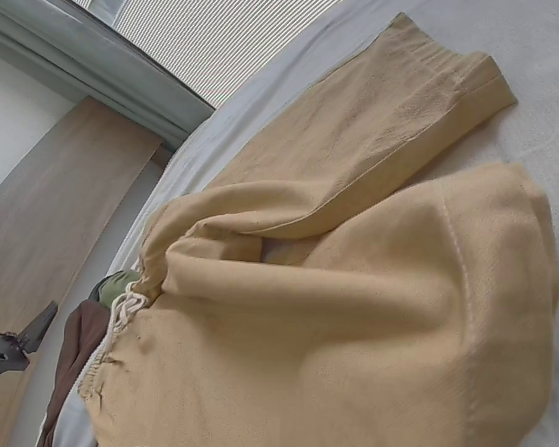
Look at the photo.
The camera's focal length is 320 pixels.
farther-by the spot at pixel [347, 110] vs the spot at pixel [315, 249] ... 9.4 cm
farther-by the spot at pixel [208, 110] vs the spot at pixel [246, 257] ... 106.3 cm
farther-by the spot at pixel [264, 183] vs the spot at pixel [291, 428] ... 11.3 cm
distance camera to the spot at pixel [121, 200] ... 114.1 cm
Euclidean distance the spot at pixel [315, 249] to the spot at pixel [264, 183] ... 8.1 cm
